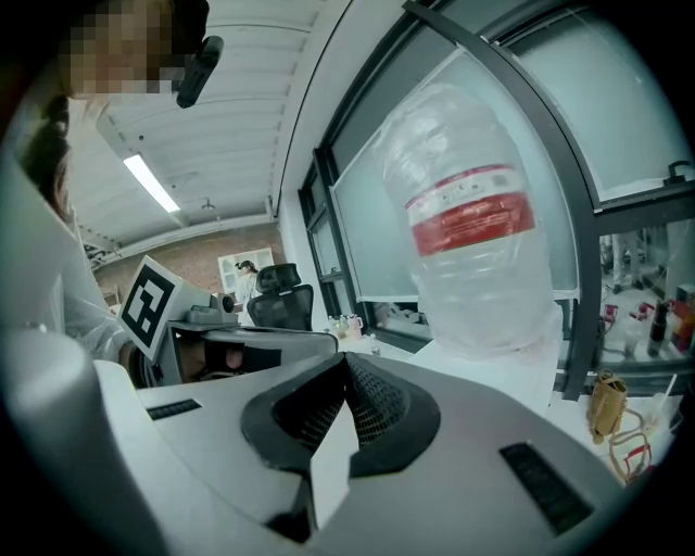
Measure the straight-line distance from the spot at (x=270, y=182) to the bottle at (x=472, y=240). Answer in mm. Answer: ~3118 mm
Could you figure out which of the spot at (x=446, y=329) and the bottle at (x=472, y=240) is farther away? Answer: the spot at (x=446, y=329)
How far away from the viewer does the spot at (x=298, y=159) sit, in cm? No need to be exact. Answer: ~179 cm
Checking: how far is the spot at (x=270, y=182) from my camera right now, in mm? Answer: ~2464 mm
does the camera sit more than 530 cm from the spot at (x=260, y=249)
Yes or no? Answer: no
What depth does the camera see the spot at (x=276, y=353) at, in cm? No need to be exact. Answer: ~10 cm
